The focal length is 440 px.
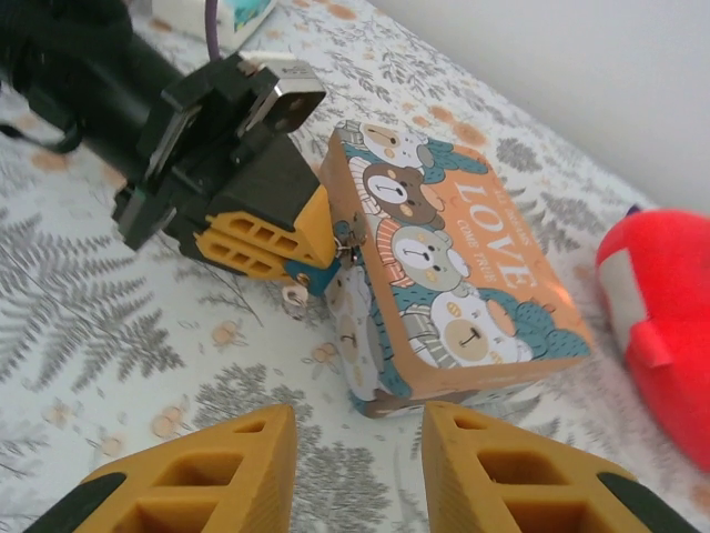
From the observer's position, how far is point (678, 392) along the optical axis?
0.285 meters

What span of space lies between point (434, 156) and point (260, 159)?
0.145m

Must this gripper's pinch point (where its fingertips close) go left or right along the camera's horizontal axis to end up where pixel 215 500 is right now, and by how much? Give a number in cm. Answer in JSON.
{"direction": "left", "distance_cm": 2.0}

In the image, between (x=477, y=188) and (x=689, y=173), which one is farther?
(x=689, y=173)

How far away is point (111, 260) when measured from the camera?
27.6 cm

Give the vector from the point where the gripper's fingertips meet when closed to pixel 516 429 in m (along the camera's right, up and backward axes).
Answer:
(0.028, 0.005, 0.016)

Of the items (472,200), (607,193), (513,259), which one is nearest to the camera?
(513,259)

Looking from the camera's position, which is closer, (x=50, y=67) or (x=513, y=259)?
(x=50, y=67)

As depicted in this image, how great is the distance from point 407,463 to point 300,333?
0.332 ft

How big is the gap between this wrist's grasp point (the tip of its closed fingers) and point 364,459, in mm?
170

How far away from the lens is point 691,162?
0.504 meters

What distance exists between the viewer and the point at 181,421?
0.231 meters

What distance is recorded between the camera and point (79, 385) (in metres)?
0.227

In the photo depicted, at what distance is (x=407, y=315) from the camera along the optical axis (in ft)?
0.700

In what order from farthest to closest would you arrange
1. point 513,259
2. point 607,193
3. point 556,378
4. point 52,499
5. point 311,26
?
point 311,26
point 607,193
point 556,378
point 513,259
point 52,499

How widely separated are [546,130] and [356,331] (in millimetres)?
434

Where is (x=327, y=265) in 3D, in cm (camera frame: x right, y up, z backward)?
(-1.5, 0.0, -22.8)

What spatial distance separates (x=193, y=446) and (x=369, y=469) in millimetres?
193

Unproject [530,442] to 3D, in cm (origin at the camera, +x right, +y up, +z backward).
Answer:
(2.9, -3.0, -7.3)

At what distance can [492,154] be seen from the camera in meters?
0.477

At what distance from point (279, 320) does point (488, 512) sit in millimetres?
237

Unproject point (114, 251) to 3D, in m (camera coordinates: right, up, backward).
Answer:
(-0.155, 0.009, -0.279)

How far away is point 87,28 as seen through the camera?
179 mm

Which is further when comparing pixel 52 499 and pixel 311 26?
pixel 311 26

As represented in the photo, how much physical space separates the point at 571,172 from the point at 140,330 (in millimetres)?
473

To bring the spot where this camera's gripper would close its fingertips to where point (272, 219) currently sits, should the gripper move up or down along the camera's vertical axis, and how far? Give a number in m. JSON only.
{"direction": "up", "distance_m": 0.055}

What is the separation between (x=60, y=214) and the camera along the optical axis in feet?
0.932
